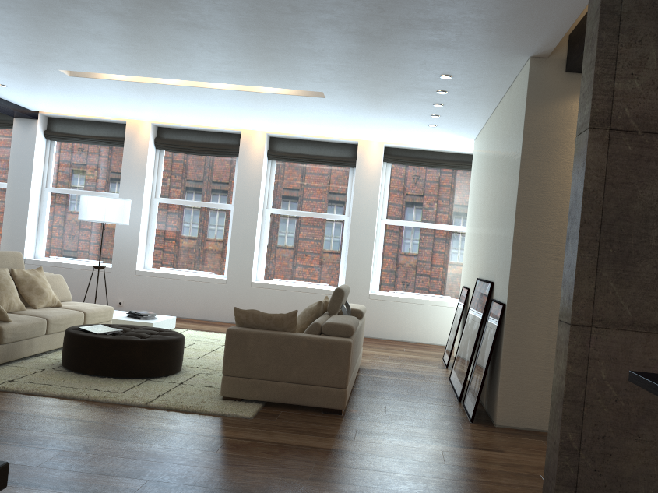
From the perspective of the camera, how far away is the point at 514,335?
217 inches

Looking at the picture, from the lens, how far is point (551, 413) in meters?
3.69

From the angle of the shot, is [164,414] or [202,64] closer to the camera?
[164,414]

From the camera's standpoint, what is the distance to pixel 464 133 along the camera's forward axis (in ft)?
29.8

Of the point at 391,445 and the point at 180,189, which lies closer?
the point at 391,445

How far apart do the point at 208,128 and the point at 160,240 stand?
196 centimetres

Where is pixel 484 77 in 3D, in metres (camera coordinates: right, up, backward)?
(1.43, 1.55, -6.28)

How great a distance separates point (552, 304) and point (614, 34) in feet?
8.37

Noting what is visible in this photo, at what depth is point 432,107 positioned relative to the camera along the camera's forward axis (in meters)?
7.77

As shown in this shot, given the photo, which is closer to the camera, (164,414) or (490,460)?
(490,460)

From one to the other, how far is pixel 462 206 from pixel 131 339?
6353 mm

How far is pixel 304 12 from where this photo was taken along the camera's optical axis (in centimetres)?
508

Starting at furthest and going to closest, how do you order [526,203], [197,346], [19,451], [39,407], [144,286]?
[144,286] > [197,346] > [526,203] > [39,407] > [19,451]

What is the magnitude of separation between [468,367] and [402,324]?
422 cm

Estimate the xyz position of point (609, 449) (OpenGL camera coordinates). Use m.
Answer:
(1.42, -1.03, -3.44)

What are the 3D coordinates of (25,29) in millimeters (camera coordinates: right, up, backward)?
(-2748, 1962, -6363)

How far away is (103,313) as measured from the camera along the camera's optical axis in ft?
25.9

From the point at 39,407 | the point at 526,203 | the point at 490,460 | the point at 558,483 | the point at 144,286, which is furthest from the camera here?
the point at 144,286

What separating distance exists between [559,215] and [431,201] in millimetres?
5451

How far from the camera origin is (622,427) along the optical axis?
135 inches

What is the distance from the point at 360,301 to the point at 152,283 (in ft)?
10.7

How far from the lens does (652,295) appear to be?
343 cm

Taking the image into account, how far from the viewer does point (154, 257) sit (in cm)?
1129
